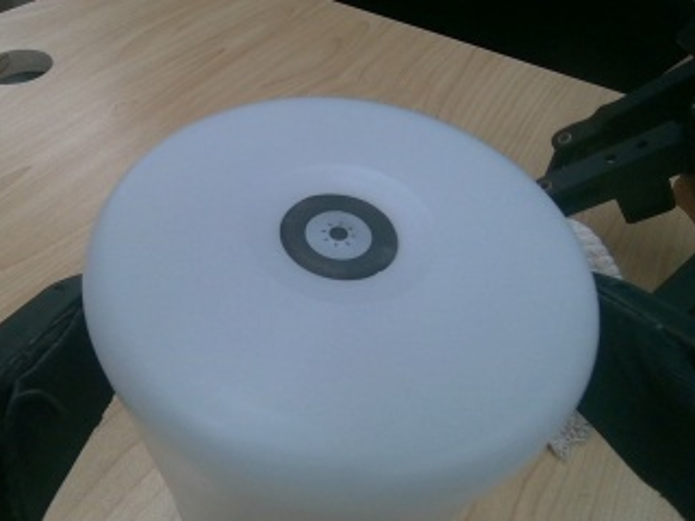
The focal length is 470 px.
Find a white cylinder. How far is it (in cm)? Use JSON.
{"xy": [342, 289], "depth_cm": 5.6}
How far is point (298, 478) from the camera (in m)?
0.05
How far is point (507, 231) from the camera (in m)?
0.07
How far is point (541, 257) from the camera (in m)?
0.06
